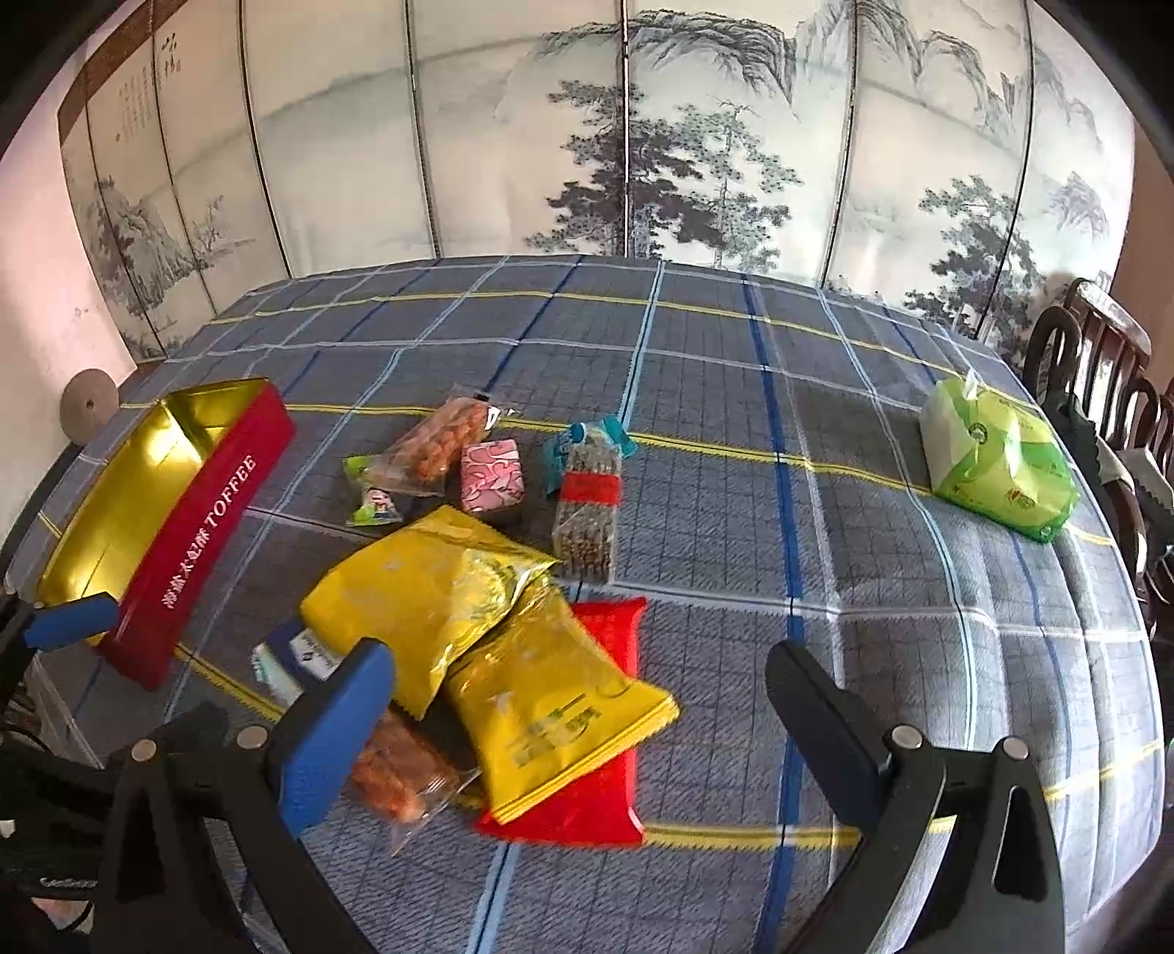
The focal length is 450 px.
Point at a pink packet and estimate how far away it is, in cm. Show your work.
Position in the image: (492, 476)
Endpoints: (459, 482), (522, 473)
Size in pixels = √((522 − 459)² + (482 − 473)²) = 64 px
True size ≈ 3.3 cm
Depth = focal length × true size ÷ size in pixels = 450 × 3.3 ÷ 64 = 23.2 cm
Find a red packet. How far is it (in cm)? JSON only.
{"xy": [588, 800], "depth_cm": 13.8}
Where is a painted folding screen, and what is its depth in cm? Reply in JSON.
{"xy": [588, 146], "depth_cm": 72.4}
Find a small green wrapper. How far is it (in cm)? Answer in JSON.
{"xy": [371, 502], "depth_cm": 22.8}
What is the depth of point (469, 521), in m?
0.220
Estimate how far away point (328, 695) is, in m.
0.074
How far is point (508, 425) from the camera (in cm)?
29.3
